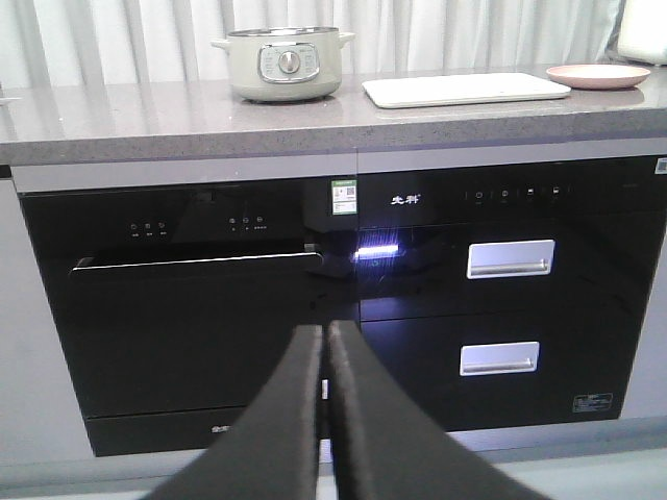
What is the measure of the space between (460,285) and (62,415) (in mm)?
858

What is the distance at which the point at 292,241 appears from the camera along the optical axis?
0.957m

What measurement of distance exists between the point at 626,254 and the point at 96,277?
1.001m

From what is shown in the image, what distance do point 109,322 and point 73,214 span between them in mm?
225

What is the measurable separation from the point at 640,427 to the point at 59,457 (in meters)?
1.317

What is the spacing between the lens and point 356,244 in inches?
38.10

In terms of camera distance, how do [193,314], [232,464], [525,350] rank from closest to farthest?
1. [232,464]
2. [193,314]
3. [525,350]

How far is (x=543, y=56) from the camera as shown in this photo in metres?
1.466

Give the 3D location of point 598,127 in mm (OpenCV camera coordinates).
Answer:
(474, -170, 885)

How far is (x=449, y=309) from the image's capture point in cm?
104.1

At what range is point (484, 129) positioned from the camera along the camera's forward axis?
0.876 meters

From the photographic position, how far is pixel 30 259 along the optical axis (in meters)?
0.933

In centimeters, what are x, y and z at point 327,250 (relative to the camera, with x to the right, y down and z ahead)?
(1.4, 4.3, 96.8)

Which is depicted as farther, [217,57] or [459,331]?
[217,57]

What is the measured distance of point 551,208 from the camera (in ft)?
3.146

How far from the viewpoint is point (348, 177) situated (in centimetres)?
91.2

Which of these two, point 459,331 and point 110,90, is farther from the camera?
point 110,90

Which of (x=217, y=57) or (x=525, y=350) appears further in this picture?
(x=217, y=57)

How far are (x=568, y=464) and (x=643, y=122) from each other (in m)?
0.795

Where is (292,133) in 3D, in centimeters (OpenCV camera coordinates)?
(-4.6, -15.7, 86.5)

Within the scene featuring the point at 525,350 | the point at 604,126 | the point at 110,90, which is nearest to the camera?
the point at 604,126

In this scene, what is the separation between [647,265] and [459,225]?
15.56 inches

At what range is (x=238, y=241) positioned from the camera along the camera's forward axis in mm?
951
